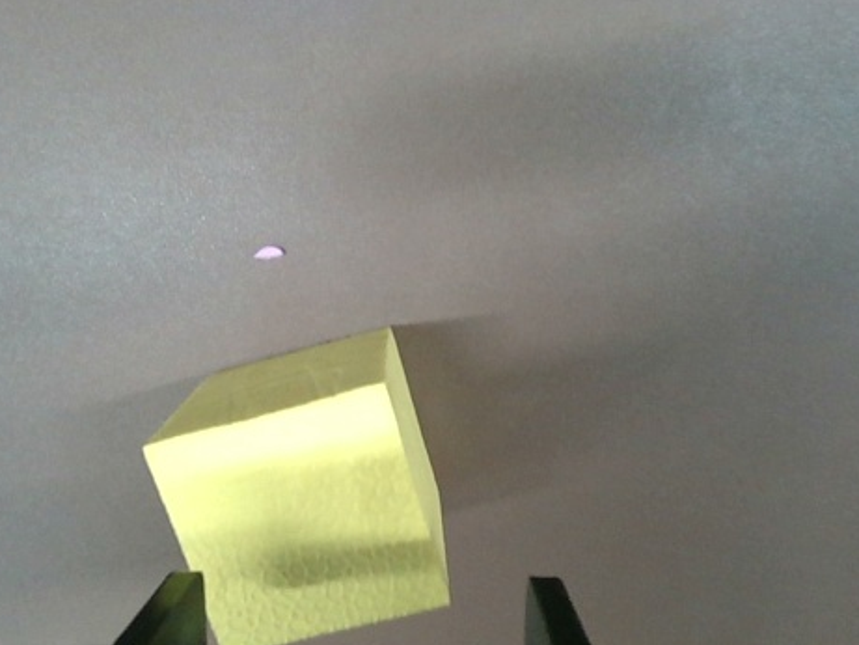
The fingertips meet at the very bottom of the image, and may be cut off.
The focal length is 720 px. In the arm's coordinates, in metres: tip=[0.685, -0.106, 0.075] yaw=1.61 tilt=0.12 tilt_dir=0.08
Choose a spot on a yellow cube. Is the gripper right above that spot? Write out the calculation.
Yellow cube: at (308, 496)
Spot straight below the gripper: (368, 593)
Error right in the image: about -0.014 m
Error up in the image: about 0.026 m
Image right, in the arm's axes = (cos(yaw), sin(yaw)) = (cos(1.61), sin(1.61)) = (-0.039, 0.999)
Image up, in the arm's axes = (-sin(yaw), cos(yaw)) = (-0.999, -0.039)
Move = error right * image right + error up * image up = -0.014 * (-0.039, 0.999) + 0.026 * (-0.999, -0.039) = (-0.025, -0.015) m
Target = tip + move = (0.685, -0.106) + (-0.025, -0.015) = (0.660, -0.121) m
Distance to move = sqrt((-0.025)^2 + (-0.015)^2) = 0.029 m
Lined up (within 0.02 m)? 0.029 >= 0.02, so no
